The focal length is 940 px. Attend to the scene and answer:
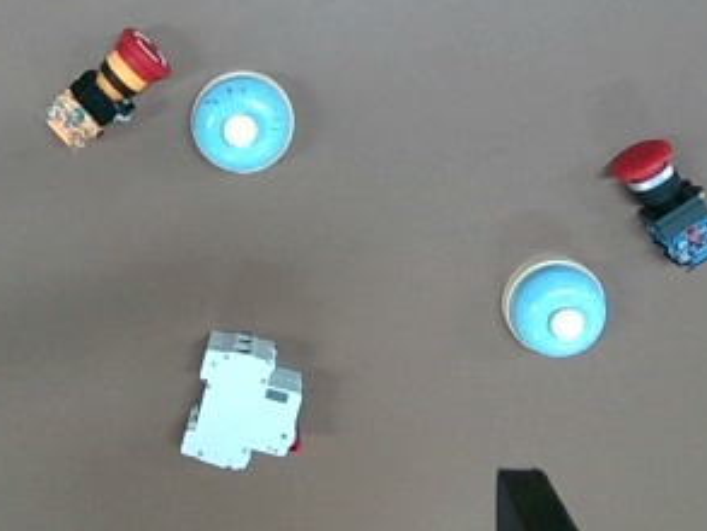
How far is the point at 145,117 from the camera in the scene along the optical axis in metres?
0.58

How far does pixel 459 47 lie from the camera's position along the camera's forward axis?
1.894ft

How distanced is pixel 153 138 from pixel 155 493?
245 mm

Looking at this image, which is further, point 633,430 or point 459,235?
point 633,430

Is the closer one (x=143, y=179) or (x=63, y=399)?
(x=143, y=179)

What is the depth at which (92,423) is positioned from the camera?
634mm

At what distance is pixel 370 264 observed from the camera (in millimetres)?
614

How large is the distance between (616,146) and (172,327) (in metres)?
0.31

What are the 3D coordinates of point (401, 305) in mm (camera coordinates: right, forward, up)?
(30, 622, -25)

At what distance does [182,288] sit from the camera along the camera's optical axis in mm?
611

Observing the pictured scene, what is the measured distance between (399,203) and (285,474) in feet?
0.66

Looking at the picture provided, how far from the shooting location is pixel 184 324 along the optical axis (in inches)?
24.33

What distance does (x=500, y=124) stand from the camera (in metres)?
0.59

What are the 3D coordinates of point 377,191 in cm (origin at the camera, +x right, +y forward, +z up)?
(1.5, 60.0, 4.8)

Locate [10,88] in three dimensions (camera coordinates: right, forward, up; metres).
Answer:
(-0.217, 0.568, 0.111)

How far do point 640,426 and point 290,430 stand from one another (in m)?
0.24

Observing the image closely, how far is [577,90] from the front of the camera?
1.932 feet

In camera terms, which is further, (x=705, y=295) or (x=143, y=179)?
(x=705, y=295)

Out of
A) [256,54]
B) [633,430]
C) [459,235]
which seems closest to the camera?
[256,54]

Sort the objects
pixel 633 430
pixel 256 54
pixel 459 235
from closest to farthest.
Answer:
pixel 256 54, pixel 459 235, pixel 633 430

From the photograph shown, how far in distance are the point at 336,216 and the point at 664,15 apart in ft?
0.79

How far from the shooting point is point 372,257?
2.009 ft

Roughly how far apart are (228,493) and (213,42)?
30.5 cm
